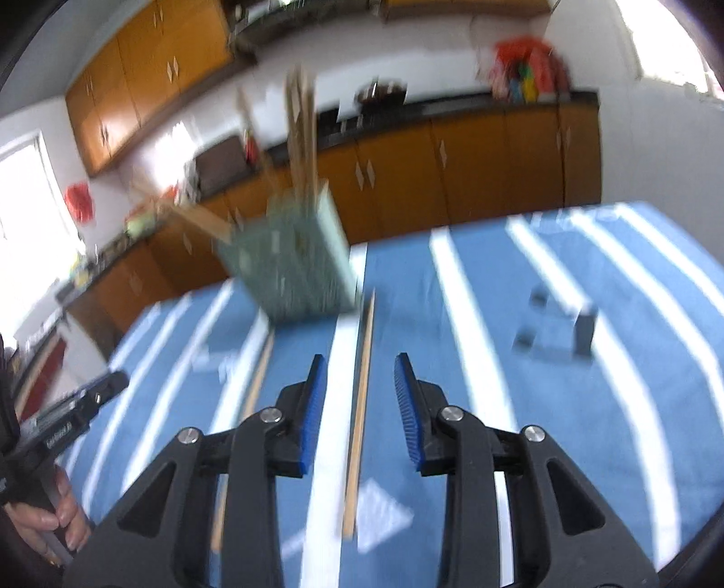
<question>Estimate depth: the loose chopstick at [362, 389]. Give it in centimetres.</question>
<answer>23.9 cm</answer>
<question>Estimate depth: the pale green perforated utensil holder at [294, 267]. Give it in centimetres.</question>
<answer>28.6 cm</answer>
<question>So how far away from us is the surface at [481, 195] in this picture (centimetres)?</question>
<answer>134.0 cm</answer>
<question>Does the surface at [425, 201] lie beyond 300 cm of the camera? (yes/no)</question>
<answer>no</answer>
<question>Check if the surface at [421, 263] is closer to camera than the surface at [320, 529]. (yes/no)</question>
<answer>no</answer>
